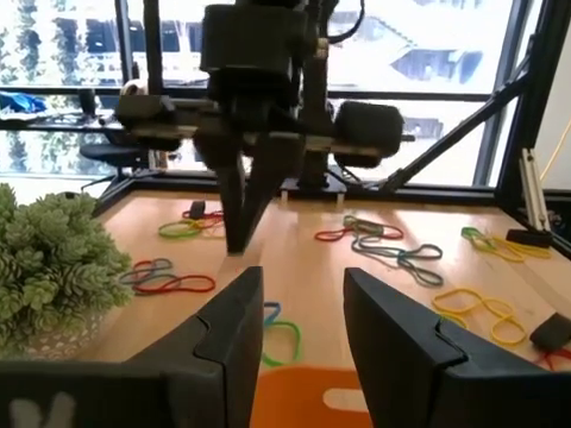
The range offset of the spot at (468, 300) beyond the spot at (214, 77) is 22 cm.
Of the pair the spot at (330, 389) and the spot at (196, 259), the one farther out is the spot at (196, 259).
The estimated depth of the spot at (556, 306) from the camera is 44 cm.
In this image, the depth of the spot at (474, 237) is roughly 62 cm.
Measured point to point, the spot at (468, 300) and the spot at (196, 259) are 33 cm apart.
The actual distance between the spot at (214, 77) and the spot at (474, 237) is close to 52 cm.
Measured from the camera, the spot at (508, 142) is 72 cm away.
